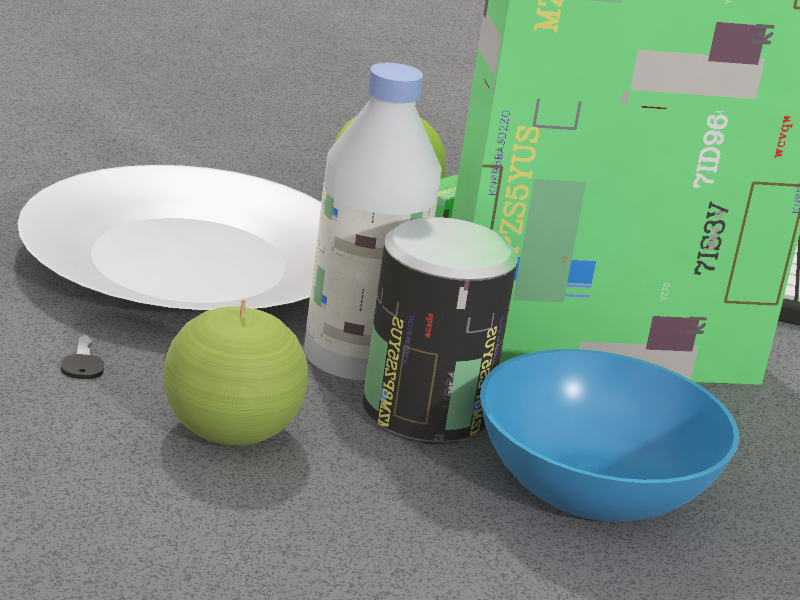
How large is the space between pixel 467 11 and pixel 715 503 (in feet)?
2.858

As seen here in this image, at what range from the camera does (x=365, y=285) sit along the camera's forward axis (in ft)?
3.387

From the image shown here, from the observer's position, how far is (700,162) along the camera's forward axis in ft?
3.423

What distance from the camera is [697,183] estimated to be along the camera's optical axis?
1049 mm

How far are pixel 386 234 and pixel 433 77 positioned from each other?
1.875ft

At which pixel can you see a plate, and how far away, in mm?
[176,236], 1196 mm

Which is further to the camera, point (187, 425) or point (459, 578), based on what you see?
point (187, 425)

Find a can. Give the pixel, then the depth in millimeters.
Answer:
(437,328), 968 millimeters

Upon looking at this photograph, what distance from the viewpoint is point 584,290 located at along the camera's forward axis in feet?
3.513

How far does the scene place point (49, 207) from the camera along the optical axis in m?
1.176

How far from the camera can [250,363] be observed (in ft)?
3.071

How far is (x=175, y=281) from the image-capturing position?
1136mm

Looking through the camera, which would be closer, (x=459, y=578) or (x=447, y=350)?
(x=459, y=578)

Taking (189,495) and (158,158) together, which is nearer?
(189,495)

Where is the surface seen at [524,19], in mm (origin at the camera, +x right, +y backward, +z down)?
(69, -986, -154)

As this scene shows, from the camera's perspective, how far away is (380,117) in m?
1.007

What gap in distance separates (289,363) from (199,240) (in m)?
0.267

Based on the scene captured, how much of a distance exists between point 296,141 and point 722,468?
0.561 metres

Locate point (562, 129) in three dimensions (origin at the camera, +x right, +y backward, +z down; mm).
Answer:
(93, -1020, -97)
